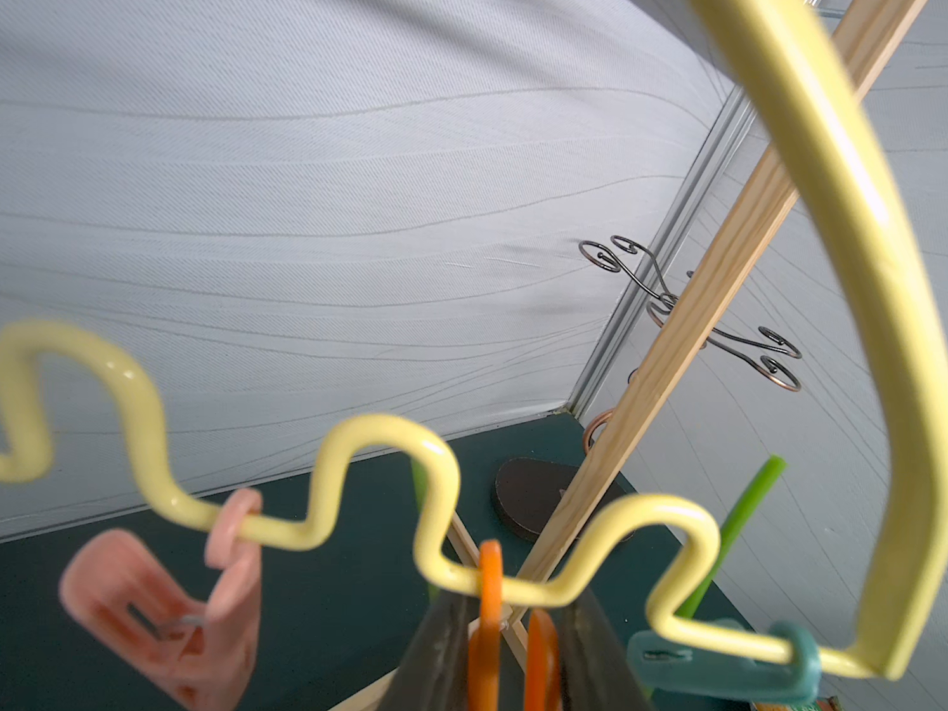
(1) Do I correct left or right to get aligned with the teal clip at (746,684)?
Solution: right
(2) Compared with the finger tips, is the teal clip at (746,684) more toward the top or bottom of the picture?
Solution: bottom
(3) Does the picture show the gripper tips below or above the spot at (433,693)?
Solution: above
